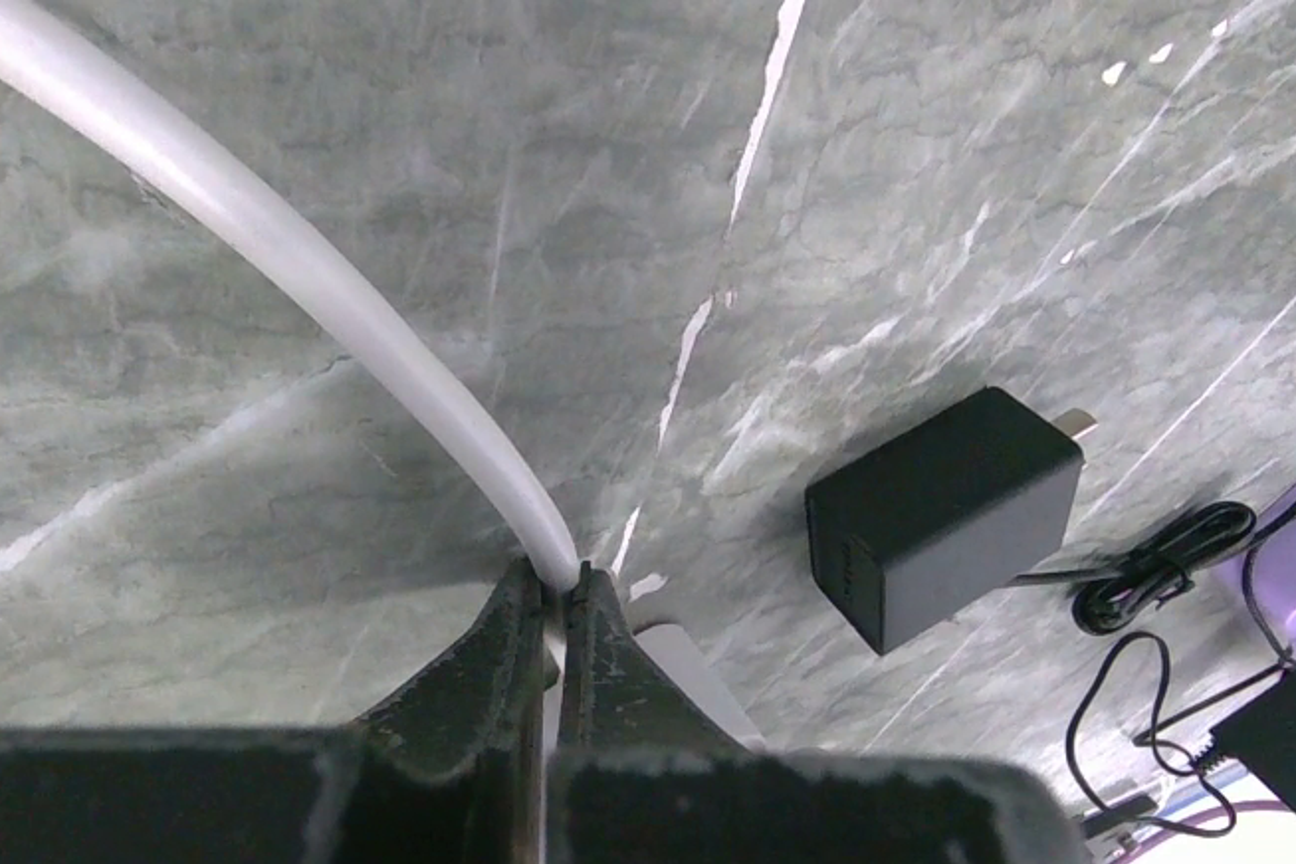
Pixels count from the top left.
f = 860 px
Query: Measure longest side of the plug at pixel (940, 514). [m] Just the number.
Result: 0.058
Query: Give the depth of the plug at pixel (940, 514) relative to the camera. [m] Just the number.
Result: 0.161
